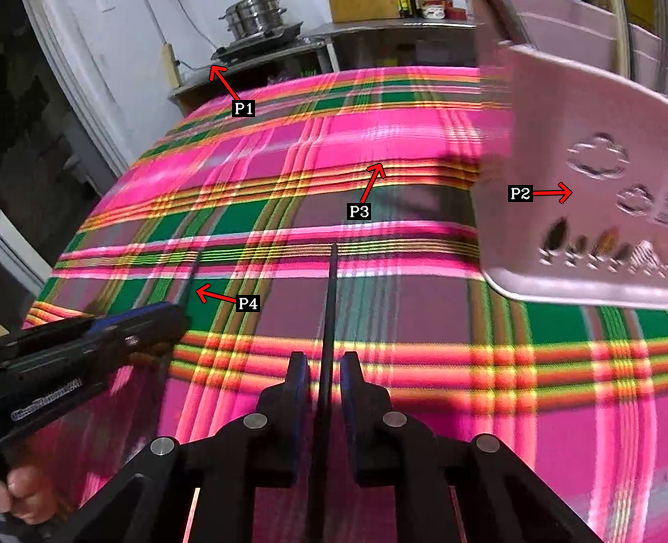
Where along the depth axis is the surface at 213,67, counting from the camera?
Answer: 1.091 m
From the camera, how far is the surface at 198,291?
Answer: 0.179 m
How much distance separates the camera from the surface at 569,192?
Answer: 0.083 m
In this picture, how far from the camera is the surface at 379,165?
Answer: 0.217 m
